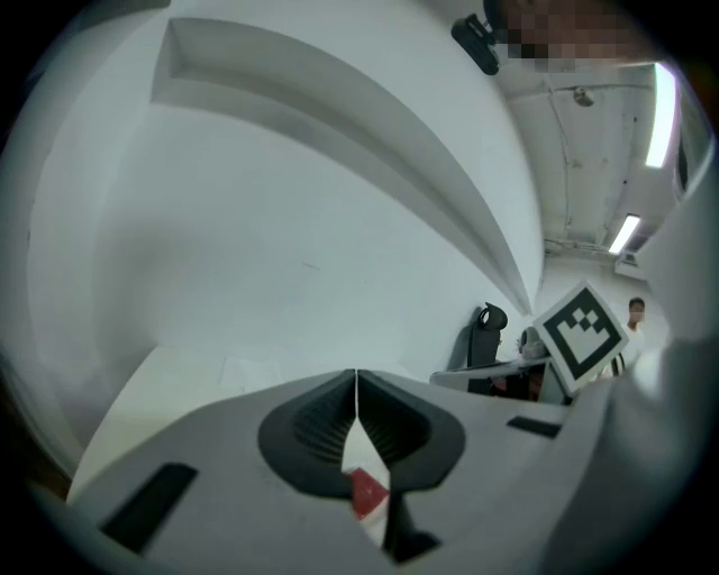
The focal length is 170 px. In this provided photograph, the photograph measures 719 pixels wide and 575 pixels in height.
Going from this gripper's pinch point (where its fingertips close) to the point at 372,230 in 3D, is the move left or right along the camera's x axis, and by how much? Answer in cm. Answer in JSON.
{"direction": "right", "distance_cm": 3.3}

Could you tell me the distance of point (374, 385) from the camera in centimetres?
8.5

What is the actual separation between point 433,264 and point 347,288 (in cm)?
40.1

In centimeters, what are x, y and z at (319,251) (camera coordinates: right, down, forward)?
(-10.1, -9.3, 42.5)

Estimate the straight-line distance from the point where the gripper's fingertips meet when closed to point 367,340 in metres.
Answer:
0.47

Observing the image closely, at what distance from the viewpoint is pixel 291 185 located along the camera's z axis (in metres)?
0.36

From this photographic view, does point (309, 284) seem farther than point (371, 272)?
No

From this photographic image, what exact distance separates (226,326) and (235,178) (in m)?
0.34

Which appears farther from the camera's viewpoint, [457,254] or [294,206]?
[457,254]

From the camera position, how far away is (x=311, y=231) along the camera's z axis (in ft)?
1.33

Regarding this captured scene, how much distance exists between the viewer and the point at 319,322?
461mm

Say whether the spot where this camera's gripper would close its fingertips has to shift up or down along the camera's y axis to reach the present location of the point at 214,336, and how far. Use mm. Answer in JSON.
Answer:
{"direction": "down", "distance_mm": 64}

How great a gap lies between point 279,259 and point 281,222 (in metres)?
0.09

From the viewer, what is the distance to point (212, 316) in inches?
12.49

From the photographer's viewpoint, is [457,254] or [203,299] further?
[457,254]

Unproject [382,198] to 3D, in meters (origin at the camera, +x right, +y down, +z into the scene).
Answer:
(0.074, -0.278, 0.490)

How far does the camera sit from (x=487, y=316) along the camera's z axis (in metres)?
1.05

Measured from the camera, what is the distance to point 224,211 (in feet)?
0.96

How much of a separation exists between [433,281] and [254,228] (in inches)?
26.30

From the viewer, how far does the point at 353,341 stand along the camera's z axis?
1.749 ft

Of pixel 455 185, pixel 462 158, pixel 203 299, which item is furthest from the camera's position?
pixel 455 185

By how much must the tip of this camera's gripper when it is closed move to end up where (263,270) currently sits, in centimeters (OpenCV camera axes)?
(-23.0, -9.3, 25.4)

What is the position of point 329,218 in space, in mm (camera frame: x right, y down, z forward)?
(-76, -180, 421)

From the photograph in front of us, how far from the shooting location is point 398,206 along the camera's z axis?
526 millimetres

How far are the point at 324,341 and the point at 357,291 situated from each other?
0.18m

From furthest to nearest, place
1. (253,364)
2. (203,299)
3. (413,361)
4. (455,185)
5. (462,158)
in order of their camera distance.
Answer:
(413,361)
(455,185)
(462,158)
(253,364)
(203,299)

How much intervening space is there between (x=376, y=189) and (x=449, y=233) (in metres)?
0.43
